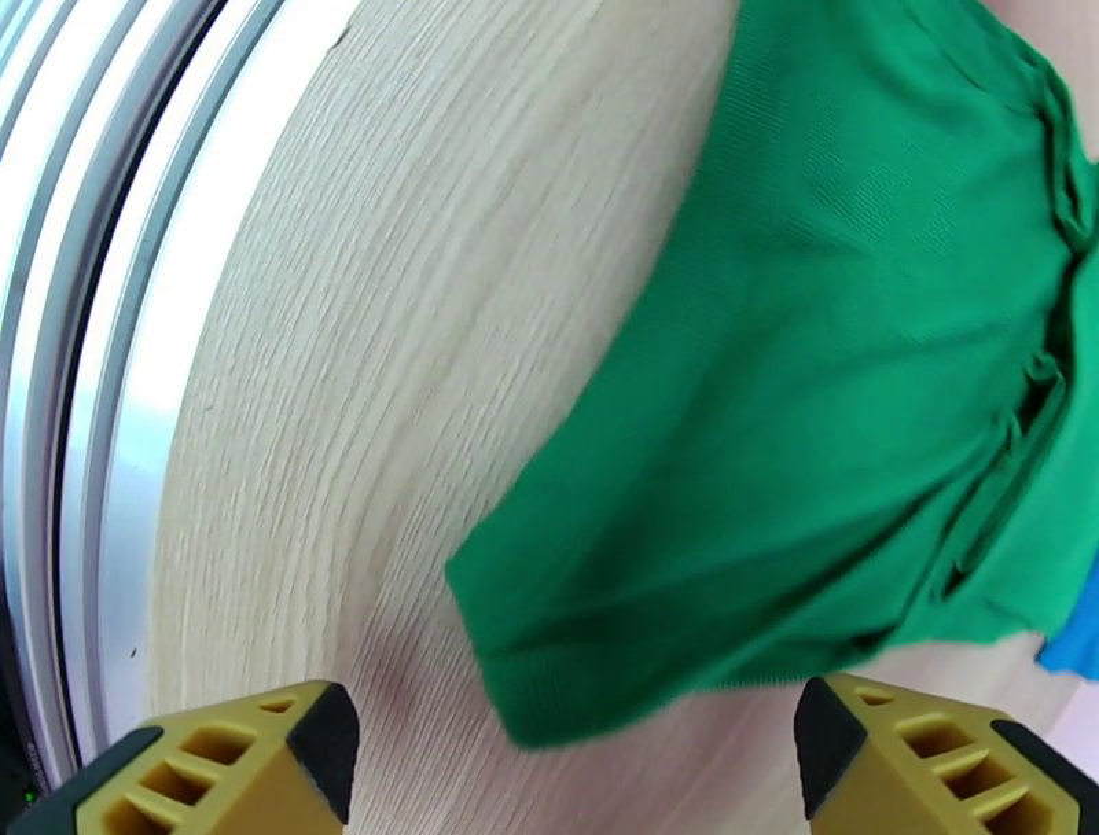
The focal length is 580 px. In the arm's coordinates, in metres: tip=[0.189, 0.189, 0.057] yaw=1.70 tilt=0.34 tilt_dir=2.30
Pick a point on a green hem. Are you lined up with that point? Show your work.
Green hem: at (603, 431)
Going straight down, the gripper lands at: (520, 585)
Gap right in the image ≈ 0.020 m
Gap up in the image ≈ 0.036 m
Image right, in the arm's axes = (cos(yaw), sin(yaw)) = (cos(1.70), sin(1.70)) = (-0.129, 0.992)
Image up, in the arm's axes = (-sin(yaw), cos(yaw)) = (-0.992, -0.129)
Move = gap right * image right + gap up * image up = 0.020 * (-0.129, 0.992) + 0.036 * (-0.992, -0.129) = (-0.038, 0.015) m
Target = tip + move = (0.189, 0.189) + (-0.038, 0.015) = (0.151, 0.204) m
Distance to move = sqrt((-0.038)^2 + 0.015^2) = 0.041 m
Lined up (within 0.02 m)? 0.041 >= 0.02, so no
